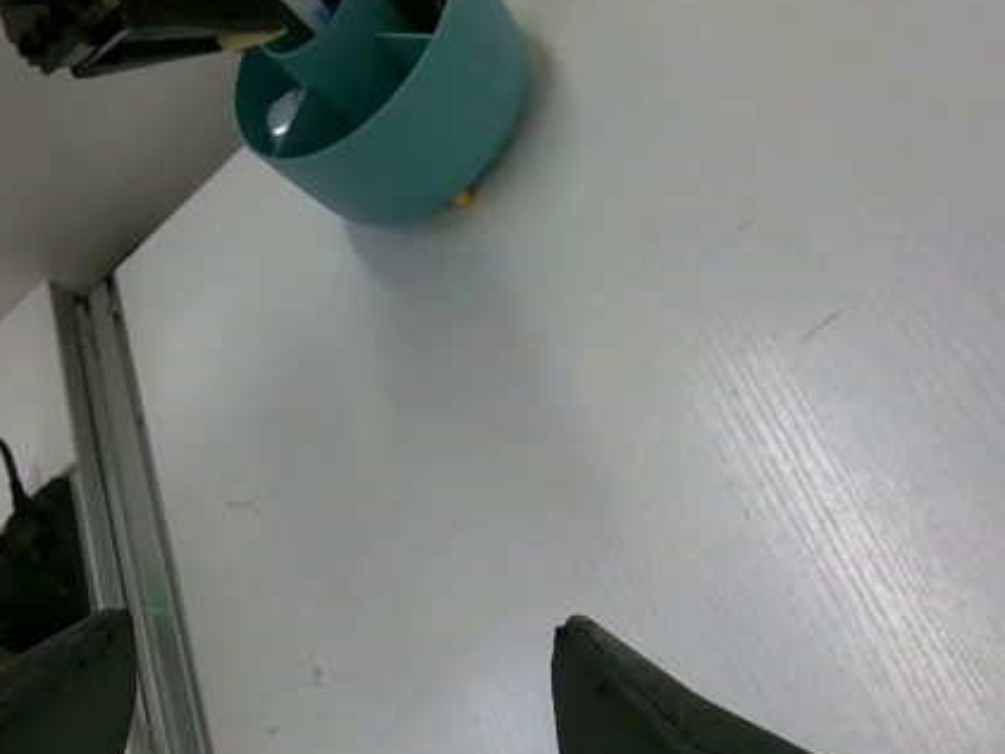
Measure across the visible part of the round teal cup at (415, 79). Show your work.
True size ≈ 14.0 cm
Opposite edges: (283, 174), (508, 14)
Size in pixels = √((508 − 283)² + (174 − 14)²) = 276 px
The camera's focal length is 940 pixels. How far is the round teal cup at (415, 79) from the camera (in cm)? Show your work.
Distance from the camera = focal length × true size / size in pixels = 940 × 14.0 / 276 = 47.7 cm
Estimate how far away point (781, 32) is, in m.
0.436
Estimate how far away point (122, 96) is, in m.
0.661
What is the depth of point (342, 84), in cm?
48.0
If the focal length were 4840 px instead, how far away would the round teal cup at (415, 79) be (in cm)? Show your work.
Distance from the camera = focal length × true size / size in pixels = 4840 × 14.0 / 276 = 245.5 cm
